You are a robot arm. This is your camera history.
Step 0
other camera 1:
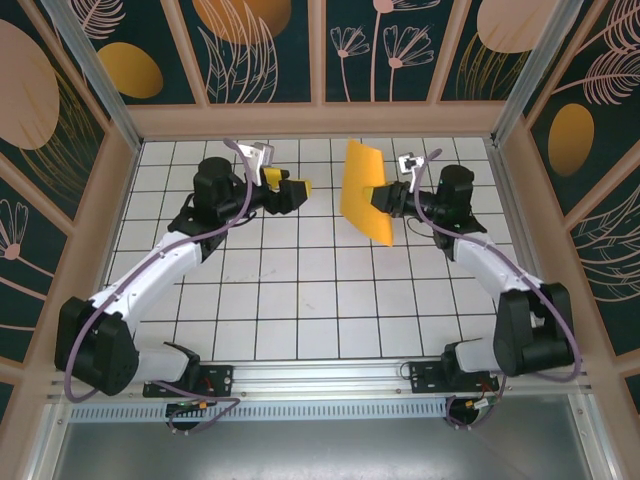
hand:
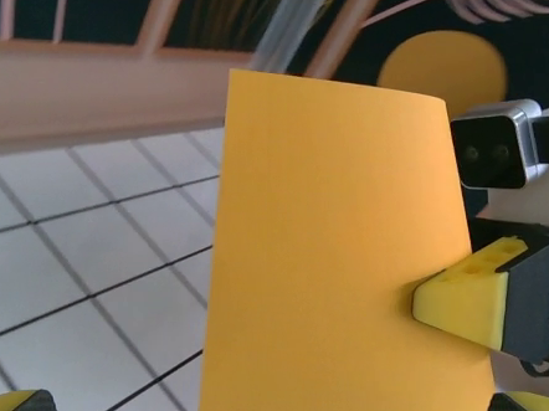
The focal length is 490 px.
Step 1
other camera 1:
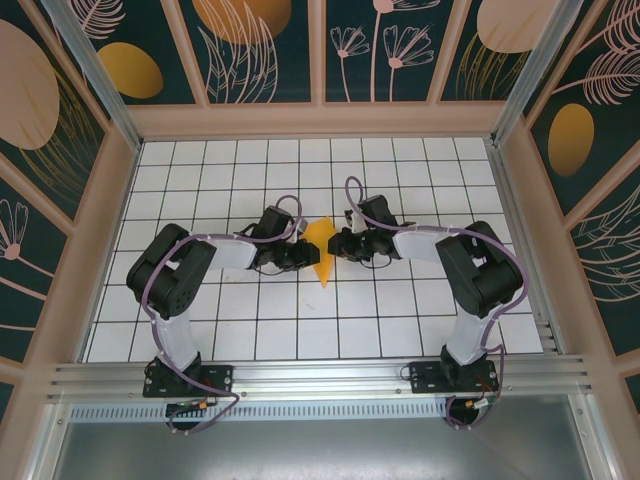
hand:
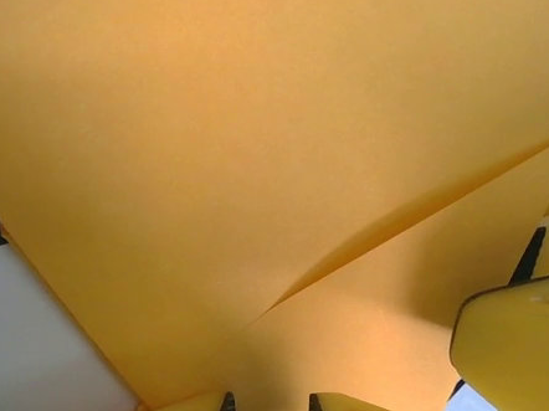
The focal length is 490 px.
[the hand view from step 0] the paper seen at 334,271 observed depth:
22.2cm.
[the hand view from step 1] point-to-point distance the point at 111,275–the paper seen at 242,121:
3.0cm.
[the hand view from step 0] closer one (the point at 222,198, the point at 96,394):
The point at 222,198.
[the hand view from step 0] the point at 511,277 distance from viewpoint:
21.1cm.
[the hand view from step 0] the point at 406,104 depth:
21.7cm.
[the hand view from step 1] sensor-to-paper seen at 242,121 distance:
7.3cm.
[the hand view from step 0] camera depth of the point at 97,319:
42.8cm.
